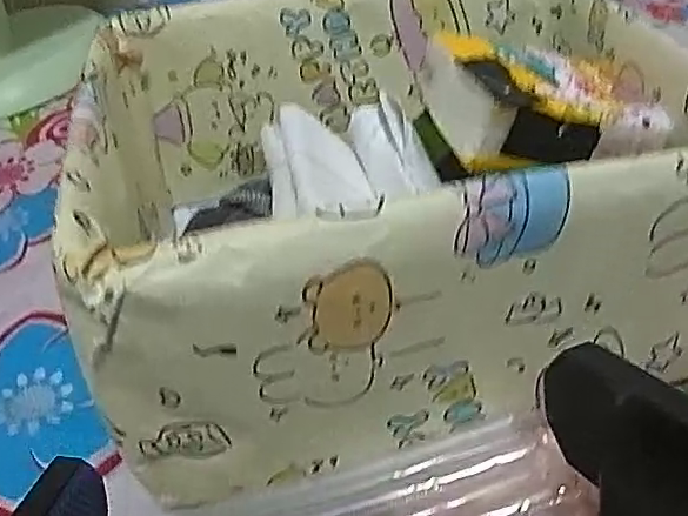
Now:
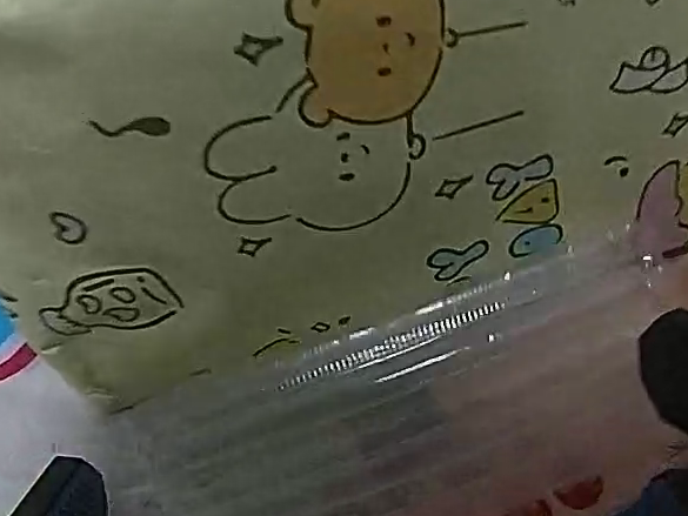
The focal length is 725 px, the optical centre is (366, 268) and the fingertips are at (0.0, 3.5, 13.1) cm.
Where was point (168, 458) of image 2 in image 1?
out of view
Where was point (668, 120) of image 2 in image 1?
[550, 335]
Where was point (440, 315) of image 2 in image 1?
[396, 465]
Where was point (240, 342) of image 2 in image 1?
[264, 469]
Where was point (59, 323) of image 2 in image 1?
[151, 450]
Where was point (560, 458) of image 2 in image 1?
out of view
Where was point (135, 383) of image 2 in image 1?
[194, 492]
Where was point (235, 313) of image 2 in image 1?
[262, 451]
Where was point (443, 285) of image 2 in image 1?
[397, 439]
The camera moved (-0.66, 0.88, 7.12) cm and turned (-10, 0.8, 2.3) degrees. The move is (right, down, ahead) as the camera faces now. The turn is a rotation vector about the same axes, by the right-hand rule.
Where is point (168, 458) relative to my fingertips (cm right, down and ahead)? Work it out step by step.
In image 1: out of view, so can't triangulate
Estimated depth ≈ 13.5 cm
Right of the camera ≈ -3.9 cm
Down from the camera ≈ 3.7 cm
Offset = (right, down, depth) − fingertips = (-3.9, 3.7, 13.5) − (0.0, 3.5, 13.1) = (-3.9, 0.2, 0.4) cm
If I closed now, would that point be between the fingertips? maybe
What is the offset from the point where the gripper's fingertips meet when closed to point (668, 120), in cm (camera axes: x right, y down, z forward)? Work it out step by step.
In image 1: (550, 335)
Lens distortion: too large to triangulate
Estimated depth ≈ 11.6 cm
Right of the camera ≈ 5.2 cm
Down from the camera ≈ -2.6 cm
Offset = (right, down, depth) − fingertips = (5.2, -2.6, 11.6) − (0.0, 3.5, 13.1) = (5.2, -6.1, -1.5) cm
If I closed now, would that point be between the fingertips? no
